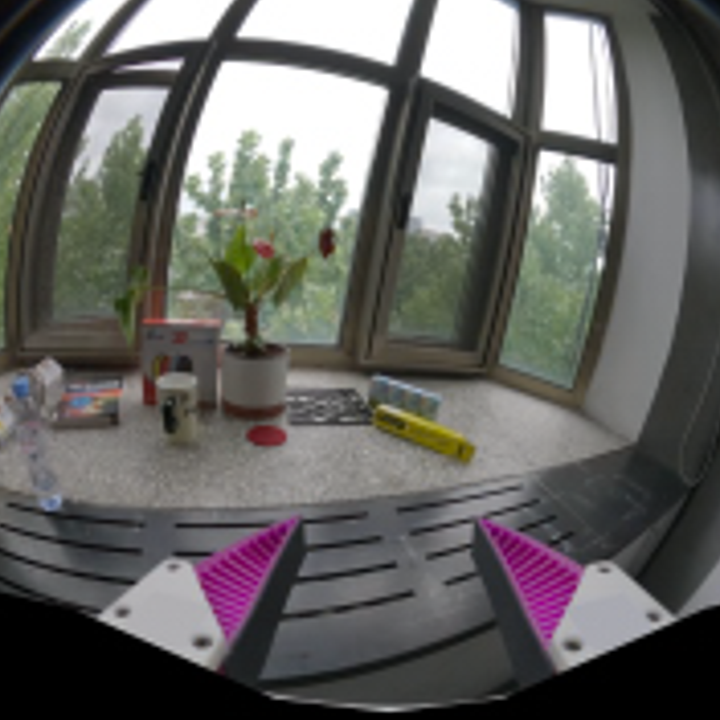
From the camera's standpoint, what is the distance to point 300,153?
1044 mm

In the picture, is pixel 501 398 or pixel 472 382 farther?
pixel 472 382

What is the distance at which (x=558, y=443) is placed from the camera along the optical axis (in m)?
0.939

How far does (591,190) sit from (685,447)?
1.089 m

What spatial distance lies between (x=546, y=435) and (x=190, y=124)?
58.70 inches

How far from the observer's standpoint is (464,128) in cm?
114.4

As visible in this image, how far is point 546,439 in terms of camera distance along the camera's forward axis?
0.953m

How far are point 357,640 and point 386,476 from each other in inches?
14.80

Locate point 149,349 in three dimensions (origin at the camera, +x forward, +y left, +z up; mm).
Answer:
(761, 514, 34)

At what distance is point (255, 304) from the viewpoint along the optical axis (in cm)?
82.2

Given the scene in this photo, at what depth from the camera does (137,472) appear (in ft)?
1.772

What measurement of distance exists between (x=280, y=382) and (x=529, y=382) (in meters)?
1.070

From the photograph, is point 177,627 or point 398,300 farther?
point 398,300

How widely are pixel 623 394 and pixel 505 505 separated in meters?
0.879

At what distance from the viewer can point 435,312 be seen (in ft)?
4.535

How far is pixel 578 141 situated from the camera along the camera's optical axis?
109.9cm

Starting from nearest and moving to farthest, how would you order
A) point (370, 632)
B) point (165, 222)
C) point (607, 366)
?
point (370, 632) < point (165, 222) < point (607, 366)

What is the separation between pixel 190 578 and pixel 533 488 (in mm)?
777

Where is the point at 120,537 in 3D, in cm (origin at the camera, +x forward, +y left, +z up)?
(38.2, 36.0, -24.8)

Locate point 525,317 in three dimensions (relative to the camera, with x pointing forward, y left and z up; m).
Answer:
(1.439, -0.716, 0.198)

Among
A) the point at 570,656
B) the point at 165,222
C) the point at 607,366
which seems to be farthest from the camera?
the point at 607,366

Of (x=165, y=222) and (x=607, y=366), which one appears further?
(x=607, y=366)

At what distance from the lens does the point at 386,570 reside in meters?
0.444
